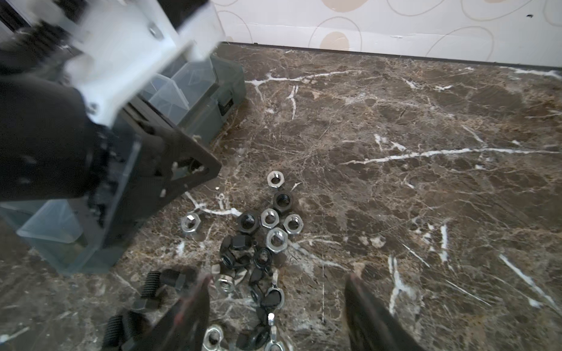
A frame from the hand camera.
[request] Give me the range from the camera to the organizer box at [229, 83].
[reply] 281 millimetres
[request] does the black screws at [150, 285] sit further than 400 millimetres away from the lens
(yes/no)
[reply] no
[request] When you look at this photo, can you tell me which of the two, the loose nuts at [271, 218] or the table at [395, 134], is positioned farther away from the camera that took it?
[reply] the table
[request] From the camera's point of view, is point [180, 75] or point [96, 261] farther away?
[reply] point [180, 75]
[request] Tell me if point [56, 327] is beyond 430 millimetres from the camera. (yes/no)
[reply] no
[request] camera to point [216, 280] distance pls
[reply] 217 millimetres
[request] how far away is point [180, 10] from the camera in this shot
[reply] 104 millimetres
